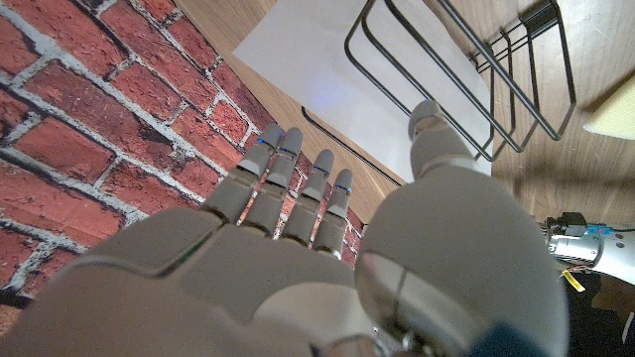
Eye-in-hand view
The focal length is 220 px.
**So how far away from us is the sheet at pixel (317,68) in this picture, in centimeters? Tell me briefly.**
Depth: 16.5 cm.

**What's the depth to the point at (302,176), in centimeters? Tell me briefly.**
Depth: 65.4 cm.

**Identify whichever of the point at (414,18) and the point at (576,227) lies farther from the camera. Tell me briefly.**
the point at (576,227)

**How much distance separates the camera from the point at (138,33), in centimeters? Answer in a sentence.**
I'd estimate 37.5 cm.

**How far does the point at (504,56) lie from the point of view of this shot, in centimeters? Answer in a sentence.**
It's roughly 27.4 cm from the lens.

